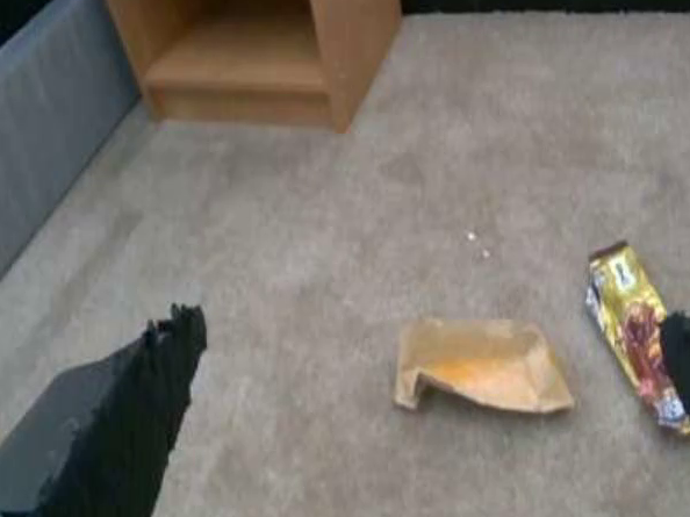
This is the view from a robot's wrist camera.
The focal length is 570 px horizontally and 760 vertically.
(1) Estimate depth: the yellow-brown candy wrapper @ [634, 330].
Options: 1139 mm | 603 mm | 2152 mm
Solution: 603 mm
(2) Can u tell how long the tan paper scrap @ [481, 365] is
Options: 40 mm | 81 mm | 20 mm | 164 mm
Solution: 164 mm
